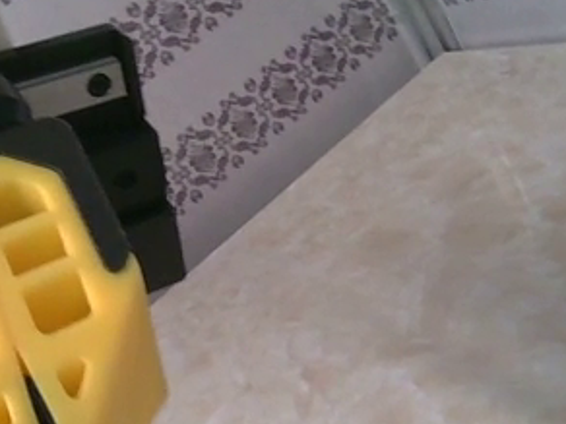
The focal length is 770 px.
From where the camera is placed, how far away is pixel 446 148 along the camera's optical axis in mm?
684

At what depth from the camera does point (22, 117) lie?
155 millimetres

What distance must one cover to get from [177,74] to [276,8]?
0.435 feet

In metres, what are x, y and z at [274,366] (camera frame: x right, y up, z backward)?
(-0.007, -0.113, -0.549)

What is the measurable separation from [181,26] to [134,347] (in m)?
0.701

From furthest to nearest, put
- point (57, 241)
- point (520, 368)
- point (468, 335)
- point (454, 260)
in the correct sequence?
point (454, 260)
point (468, 335)
point (520, 368)
point (57, 241)

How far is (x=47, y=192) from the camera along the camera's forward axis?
0.140 m

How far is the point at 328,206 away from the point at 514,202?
0.671 feet

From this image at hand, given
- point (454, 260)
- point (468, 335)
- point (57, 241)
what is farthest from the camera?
point (454, 260)

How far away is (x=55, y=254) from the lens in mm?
138

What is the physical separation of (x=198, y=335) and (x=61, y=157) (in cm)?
52.1

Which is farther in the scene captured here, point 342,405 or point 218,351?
point 218,351

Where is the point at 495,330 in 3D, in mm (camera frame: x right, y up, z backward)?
(126, -70, -454)

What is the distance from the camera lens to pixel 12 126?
0.151 m

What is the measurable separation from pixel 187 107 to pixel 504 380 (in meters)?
0.493

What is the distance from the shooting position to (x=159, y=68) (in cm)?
78.9

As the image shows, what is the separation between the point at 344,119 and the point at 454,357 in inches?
18.99

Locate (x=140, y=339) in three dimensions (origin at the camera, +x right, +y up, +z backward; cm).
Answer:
(-2.5, -2.3, -13.4)

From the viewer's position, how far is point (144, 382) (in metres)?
0.136

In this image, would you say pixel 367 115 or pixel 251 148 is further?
pixel 367 115

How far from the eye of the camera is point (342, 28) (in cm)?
87.8

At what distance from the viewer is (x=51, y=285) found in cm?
13.0

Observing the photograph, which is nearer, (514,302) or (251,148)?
(514,302)
